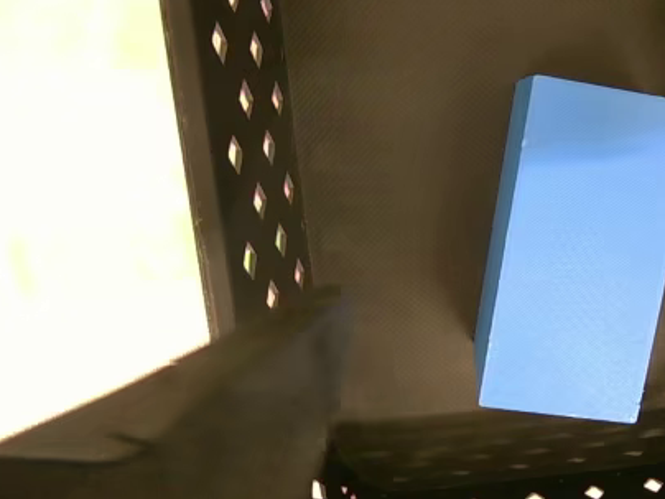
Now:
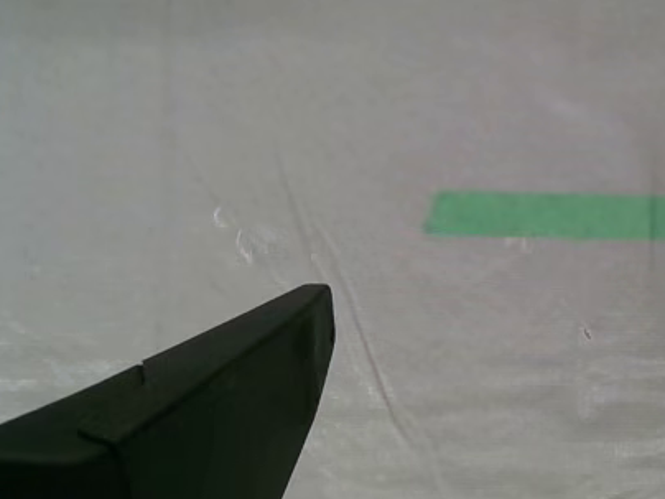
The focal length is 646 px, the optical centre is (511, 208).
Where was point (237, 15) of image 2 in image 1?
out of view
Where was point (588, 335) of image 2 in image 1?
out of view
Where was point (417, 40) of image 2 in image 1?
out of view
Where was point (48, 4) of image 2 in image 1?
out of view
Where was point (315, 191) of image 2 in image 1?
out of view
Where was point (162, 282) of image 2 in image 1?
out of view
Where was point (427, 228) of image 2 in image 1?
out of view
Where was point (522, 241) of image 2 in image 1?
out of view
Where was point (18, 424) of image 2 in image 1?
on the gripper
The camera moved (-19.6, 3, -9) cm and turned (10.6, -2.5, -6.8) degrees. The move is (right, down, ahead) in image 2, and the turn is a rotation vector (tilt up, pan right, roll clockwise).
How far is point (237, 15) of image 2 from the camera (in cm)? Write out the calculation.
Match in image 1: out of view, so can't triangulate
Estimated depth ~ 27.1 cm
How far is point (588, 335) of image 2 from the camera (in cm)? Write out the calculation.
Match in image 1: out of view, so can't triangulate
Estimated depth ~ 27.5 cm
